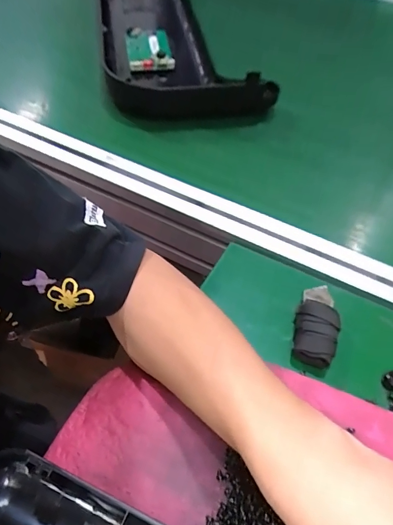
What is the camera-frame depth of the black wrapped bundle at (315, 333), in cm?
31.5
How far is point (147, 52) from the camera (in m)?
0.59
